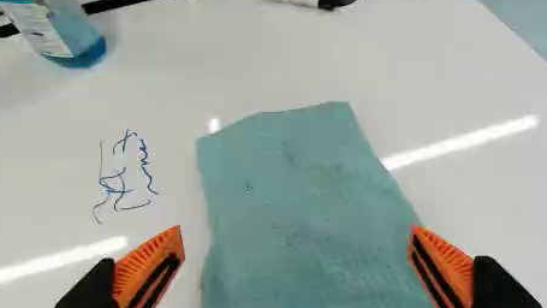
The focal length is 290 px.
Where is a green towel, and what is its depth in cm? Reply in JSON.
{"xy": [299, 278], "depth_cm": 22.4}
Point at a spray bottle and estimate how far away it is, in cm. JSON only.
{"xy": [54, 7], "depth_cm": 33.1}
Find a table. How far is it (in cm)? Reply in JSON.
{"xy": [5, 169], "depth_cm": 31.9}
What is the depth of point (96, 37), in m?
0.389
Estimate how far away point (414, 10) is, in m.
0.424
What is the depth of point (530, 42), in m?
1.492
